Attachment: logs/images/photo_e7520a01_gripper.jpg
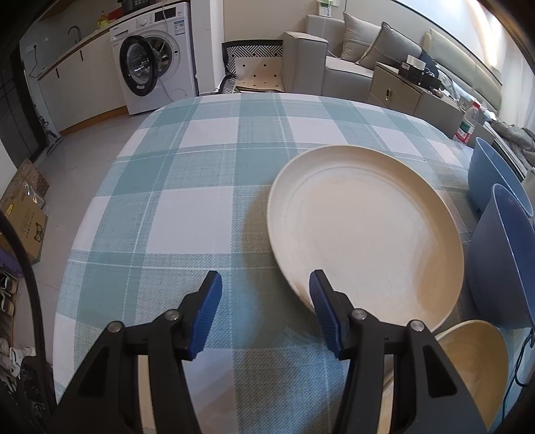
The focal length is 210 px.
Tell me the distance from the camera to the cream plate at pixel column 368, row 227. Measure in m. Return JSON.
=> {"estimate_m": 0.172}
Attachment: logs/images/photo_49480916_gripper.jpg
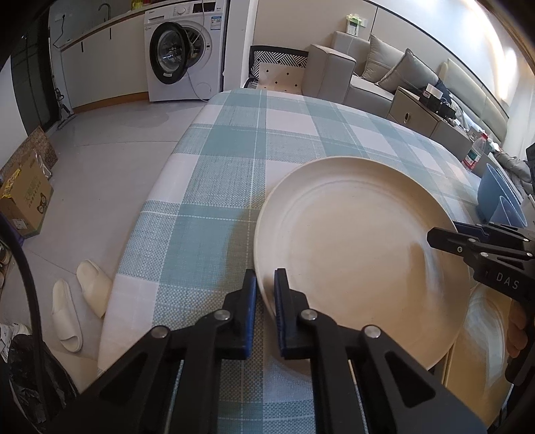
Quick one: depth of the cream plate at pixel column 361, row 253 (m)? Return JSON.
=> {"estimate_m": 0.156}
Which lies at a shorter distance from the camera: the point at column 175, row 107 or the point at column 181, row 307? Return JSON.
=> {"estimate": "point at column 181, row 307"}
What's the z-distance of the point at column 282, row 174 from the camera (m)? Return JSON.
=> {"estimate_m": 0.209}
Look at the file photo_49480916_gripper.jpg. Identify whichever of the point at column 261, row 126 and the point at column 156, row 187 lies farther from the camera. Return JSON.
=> {"estimate": "point at column 261, row 126"}
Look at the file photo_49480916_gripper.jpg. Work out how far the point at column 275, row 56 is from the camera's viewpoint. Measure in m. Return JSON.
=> {"estimate_m": 1.417}
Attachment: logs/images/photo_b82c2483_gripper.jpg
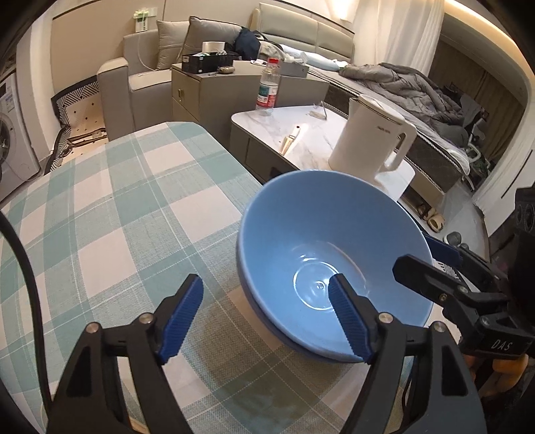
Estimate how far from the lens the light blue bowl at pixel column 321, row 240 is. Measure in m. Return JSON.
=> {"estimate_m": 0.206}
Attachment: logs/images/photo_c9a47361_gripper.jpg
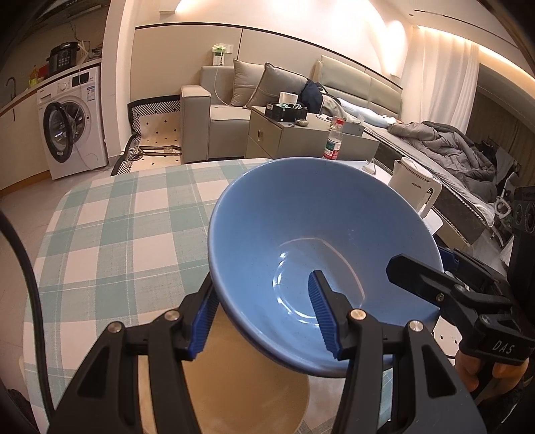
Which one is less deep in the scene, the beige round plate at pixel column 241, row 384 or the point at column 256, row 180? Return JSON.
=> {"estimate": "point at column 256, row 180"}
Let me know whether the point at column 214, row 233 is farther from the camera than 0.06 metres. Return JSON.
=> {"estimate": true}
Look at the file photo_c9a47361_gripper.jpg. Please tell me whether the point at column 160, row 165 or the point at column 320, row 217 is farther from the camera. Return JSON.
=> {"estimate": "point at column 160, row 165"}
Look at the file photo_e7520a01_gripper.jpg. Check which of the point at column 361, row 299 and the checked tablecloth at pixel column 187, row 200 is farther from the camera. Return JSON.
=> {"estimate": "checked tablecloth at pixel column 187, row 200"}
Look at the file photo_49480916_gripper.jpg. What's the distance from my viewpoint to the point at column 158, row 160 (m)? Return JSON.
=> {"estimate_m": 0.901}
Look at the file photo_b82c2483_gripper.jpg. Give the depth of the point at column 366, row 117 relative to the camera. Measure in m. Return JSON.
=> {"estimate_m": 0.391}
